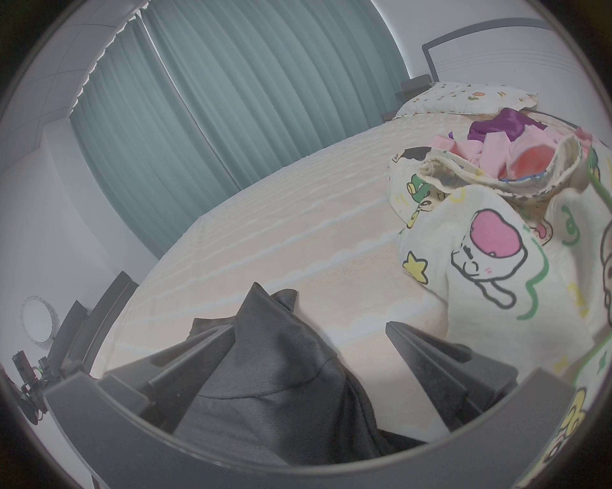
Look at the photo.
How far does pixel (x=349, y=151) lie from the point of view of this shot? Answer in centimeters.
About 53.1 centimeters.

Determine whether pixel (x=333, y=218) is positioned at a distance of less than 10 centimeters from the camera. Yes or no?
no

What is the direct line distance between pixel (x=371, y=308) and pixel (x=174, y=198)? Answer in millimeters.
Looks like 1867 millimeters.

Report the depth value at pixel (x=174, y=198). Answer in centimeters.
It's roughly 131.9 centimeters from the lens.

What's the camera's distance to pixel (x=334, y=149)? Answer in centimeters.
It's roughly 67.3 centimeters from the lens.

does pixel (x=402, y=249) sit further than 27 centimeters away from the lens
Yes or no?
no

